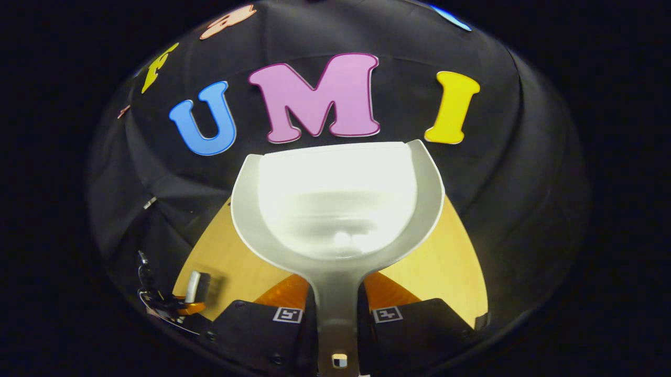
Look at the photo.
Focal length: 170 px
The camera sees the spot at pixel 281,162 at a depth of 18.0 cm.
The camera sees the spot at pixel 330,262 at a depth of 13.6 cm.
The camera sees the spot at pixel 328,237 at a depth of 15.5 cm.
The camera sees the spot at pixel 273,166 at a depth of 18.1 cm.
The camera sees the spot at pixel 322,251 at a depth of 14.8 cm.
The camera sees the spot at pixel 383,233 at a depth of 14.9 cm.
